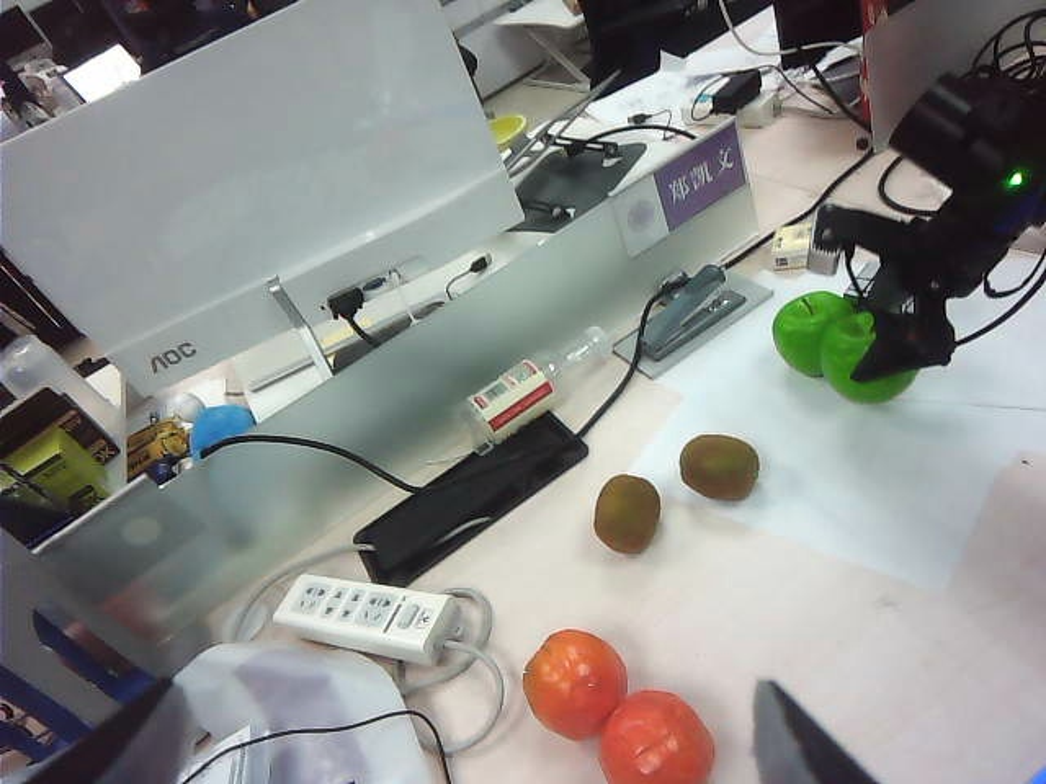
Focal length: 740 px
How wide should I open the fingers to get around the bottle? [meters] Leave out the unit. 0.064
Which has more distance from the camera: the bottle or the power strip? bottle
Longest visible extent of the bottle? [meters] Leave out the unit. 0.196
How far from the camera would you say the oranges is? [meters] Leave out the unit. 0.538
